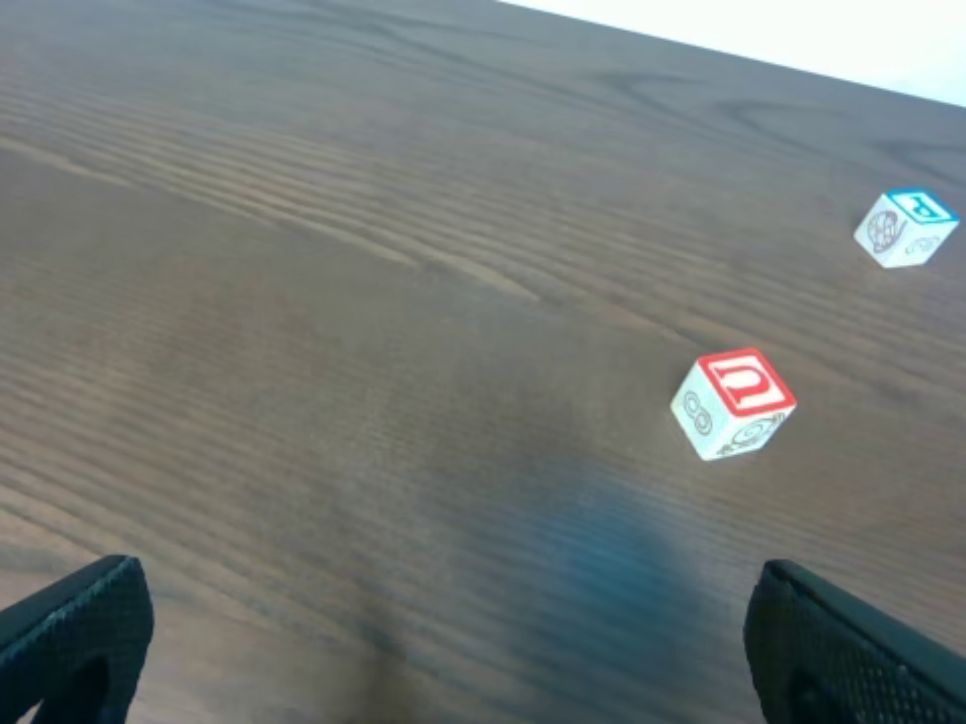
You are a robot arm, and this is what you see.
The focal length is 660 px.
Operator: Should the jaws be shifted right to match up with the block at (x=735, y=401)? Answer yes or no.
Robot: yes
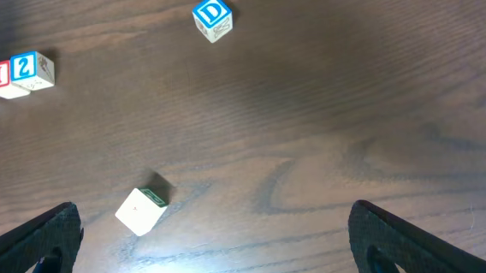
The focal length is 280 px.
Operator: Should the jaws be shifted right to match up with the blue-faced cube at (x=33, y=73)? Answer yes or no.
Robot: no
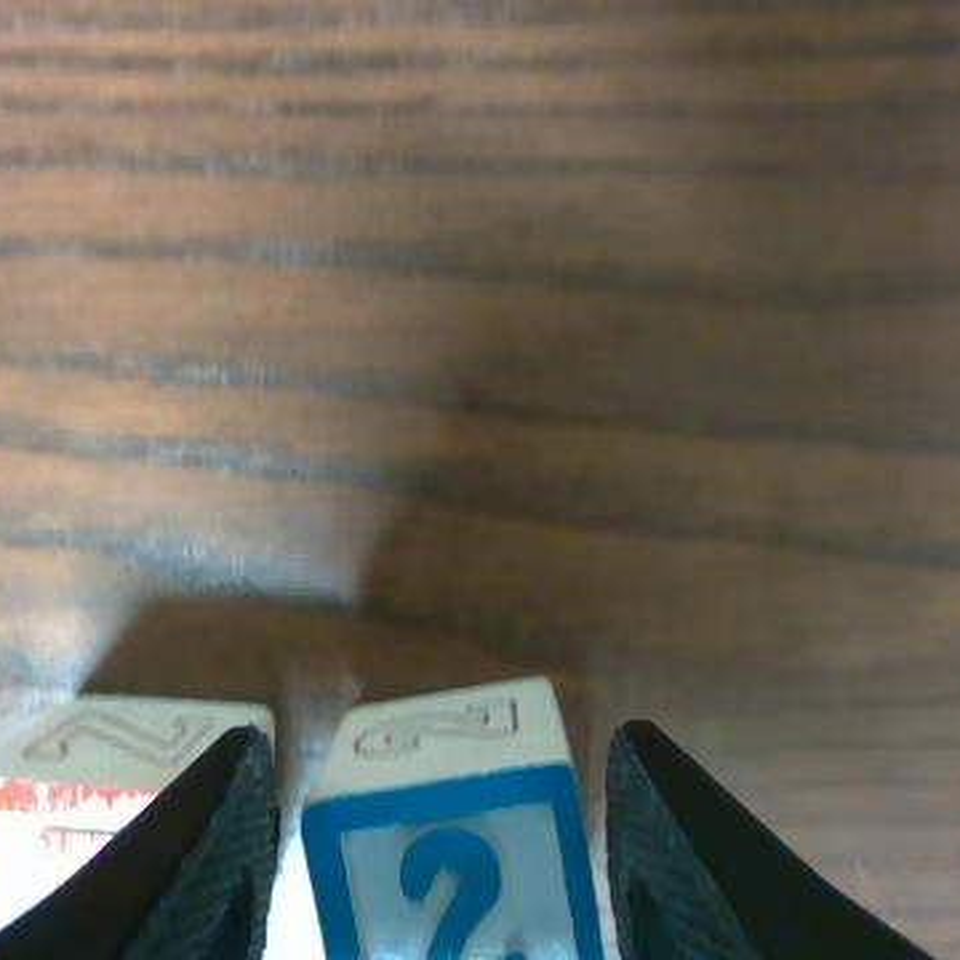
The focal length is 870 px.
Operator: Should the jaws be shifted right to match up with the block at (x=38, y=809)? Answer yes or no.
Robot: no
